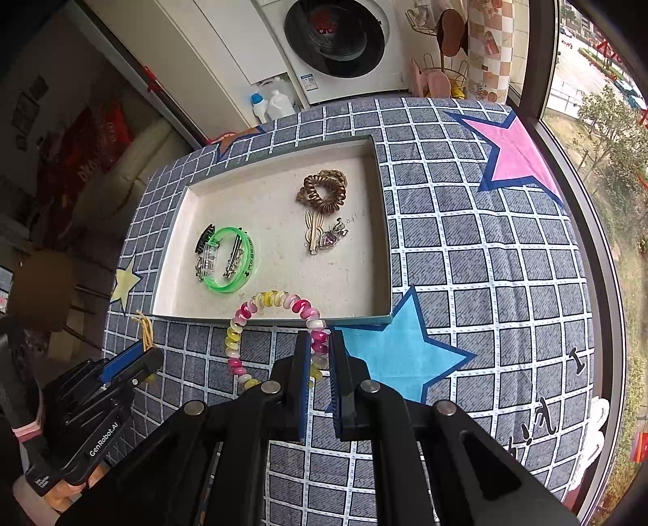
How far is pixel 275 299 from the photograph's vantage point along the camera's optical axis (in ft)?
0.441

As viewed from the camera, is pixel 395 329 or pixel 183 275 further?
pixel 183 275

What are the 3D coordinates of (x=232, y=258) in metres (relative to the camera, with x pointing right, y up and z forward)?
(-0.099, 0.021, 0.280)

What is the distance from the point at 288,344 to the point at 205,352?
0.360 ft

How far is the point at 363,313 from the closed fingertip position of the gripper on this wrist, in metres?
0.101

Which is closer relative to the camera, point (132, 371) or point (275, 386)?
point (275, 386)

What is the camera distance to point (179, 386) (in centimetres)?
25.9

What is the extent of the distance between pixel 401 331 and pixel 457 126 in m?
0.284

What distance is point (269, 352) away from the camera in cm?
23.9

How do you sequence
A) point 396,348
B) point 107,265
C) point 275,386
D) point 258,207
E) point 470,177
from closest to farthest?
point 275,386 → point 396,348 → point 470,177 → point 258,207 → point 107,265

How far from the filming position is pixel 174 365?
27.2 cm

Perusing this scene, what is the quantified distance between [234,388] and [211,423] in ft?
0.656

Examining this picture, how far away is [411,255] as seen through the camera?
22.6 centimetres

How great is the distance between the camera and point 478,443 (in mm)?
44

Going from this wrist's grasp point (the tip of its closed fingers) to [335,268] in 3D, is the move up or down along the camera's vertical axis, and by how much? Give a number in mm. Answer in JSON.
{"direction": "up", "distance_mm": 45}

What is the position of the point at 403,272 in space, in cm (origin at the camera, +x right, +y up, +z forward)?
(8.1, 0.3, 22.4)

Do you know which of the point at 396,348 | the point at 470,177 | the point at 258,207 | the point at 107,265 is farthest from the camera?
the point at 107,265

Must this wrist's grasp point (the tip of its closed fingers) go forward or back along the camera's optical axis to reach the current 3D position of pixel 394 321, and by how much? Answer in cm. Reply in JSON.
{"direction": "forward", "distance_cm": 8.3}

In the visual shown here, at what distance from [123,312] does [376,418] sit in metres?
0.468

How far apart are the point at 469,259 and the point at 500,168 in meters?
0.139

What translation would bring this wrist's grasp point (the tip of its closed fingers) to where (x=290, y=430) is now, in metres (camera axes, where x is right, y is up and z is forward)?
(-0.009, -0.008, -0.068)

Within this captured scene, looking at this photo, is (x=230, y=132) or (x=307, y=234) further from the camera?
(x=230, y=132)

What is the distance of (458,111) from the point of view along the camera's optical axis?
0.868 feet

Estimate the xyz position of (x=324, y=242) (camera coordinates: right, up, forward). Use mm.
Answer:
(7, 34, 251)

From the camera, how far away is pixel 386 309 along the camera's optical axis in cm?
21.4

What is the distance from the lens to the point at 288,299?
5.24 inches

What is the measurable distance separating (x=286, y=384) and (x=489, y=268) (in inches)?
8.33
